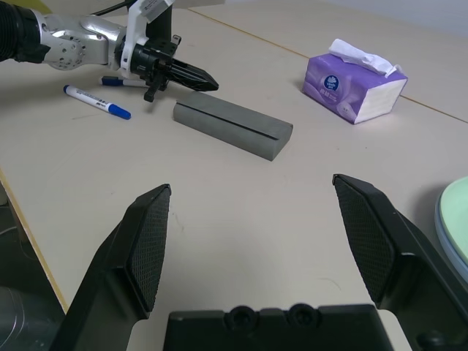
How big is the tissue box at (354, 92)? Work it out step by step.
Real size ~ 14.6 cm
Endpoints: (305, 79), (394, 103)
Size in pixels = sqrt((394 - 305)**2 + (103 - 79)**2) = 92 px
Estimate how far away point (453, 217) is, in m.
0.29
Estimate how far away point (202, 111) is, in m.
0.38
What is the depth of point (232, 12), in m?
0.87
